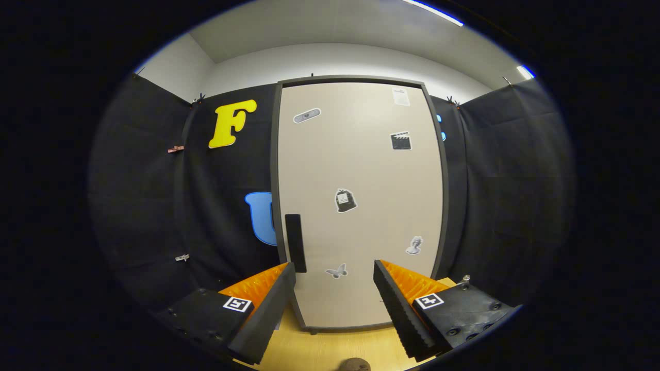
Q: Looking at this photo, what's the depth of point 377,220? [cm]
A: 34.7 cm
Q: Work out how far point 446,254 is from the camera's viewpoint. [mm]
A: 860 mm
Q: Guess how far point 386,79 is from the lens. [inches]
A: 12.4 in
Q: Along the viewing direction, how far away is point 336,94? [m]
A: 0.327 m
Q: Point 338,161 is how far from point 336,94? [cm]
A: 18.5 cm
